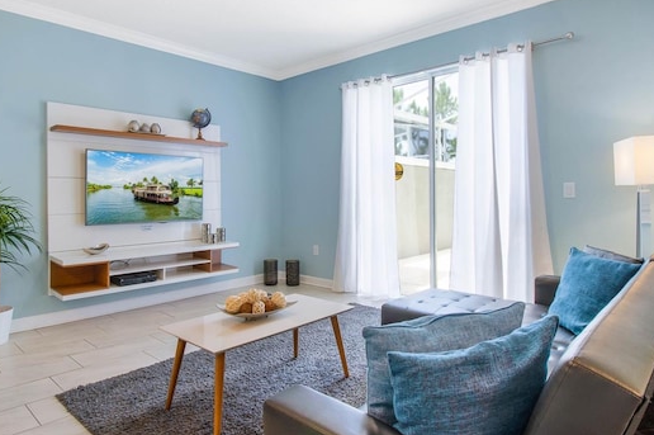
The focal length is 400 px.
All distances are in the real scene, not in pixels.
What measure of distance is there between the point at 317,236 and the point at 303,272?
0.52 metres

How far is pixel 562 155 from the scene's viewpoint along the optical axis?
3234mm

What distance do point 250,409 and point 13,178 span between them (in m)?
2.77

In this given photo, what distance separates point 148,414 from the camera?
2038 millimetres

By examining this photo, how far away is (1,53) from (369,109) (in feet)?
11.0

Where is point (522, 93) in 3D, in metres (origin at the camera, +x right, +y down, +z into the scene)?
(1.59, -1.02, 3.31)

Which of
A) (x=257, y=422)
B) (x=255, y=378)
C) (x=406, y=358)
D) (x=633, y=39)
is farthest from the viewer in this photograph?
(x=633, y=39)

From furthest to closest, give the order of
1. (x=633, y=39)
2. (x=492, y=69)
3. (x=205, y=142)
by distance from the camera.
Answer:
(x=205, y=142), (x=492, y=69), (x=633, y=39)

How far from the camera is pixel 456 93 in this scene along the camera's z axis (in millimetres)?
3855

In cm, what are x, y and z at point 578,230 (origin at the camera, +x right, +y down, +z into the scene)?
(193, 9, 320)

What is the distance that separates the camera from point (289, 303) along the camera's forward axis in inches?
96.7

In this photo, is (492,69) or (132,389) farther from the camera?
(492,69)

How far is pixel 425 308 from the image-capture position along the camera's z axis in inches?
93.9

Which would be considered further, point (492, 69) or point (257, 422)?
point (492, 69)

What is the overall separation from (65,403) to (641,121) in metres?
4.05

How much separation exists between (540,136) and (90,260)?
3812mm

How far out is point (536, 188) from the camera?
329 cm

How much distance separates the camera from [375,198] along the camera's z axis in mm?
4293

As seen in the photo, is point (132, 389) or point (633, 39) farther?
point (633, 39)

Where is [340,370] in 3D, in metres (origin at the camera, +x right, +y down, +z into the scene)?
(0.08, 0.96, 2.56)

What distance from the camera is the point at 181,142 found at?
13.5ft

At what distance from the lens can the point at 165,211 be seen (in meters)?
4.06

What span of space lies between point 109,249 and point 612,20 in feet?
14.8
